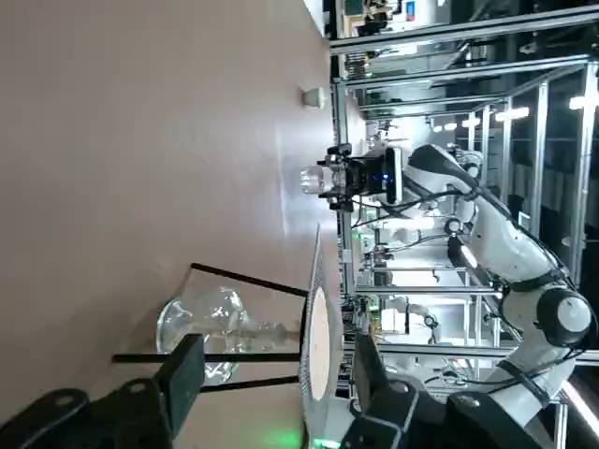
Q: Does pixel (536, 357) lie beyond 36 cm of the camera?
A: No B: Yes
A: B
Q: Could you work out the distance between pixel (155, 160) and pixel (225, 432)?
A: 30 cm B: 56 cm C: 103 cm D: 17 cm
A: A
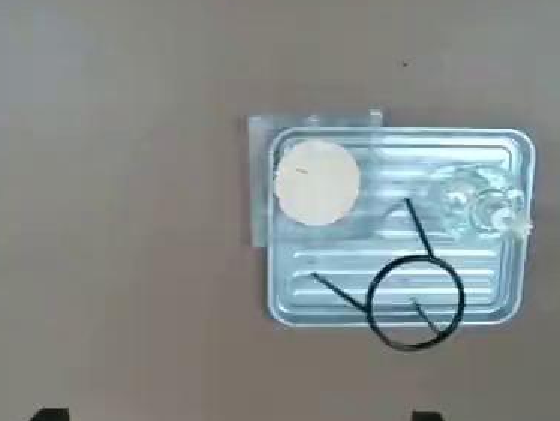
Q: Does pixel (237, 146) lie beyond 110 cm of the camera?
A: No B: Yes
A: A
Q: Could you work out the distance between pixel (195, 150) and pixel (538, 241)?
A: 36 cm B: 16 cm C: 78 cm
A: A
